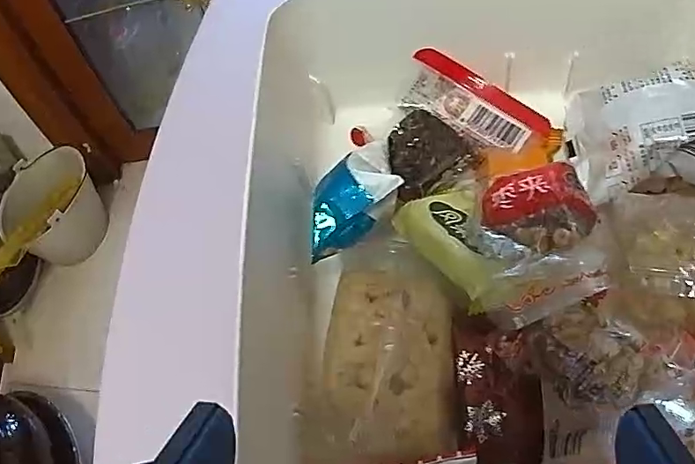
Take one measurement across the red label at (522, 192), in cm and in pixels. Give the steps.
True span ≈ 4.1 cm
Edge pixels: (485, 191), (587, 196)
Span in the image = sqrt((587 - 485)^2 + (196 - 191)^2) = 102 px
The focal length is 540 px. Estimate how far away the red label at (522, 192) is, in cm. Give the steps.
Depth = focal length * true span / span in the image = 540 * 4.1 / 102 = 21.7 cm
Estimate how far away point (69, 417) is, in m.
0.921
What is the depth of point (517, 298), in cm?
19.9
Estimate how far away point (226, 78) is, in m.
0.326
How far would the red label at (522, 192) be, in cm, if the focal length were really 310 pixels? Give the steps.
Depth = focal length * true span / span in the image = 310 * 4.1 / 102 = 12.5 cm
